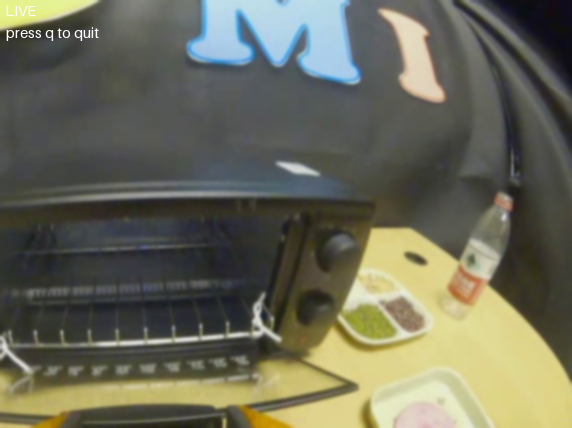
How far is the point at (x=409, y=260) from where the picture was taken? Around 65.3 cm
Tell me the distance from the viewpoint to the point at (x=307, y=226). Around 25.3 cm
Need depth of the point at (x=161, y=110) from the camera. Around 47.2 cm
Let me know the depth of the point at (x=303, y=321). Around 28.7 cm
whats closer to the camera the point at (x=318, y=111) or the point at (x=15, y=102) The point at (x=15, y=102)
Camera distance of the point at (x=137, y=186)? Around 19.8 cm
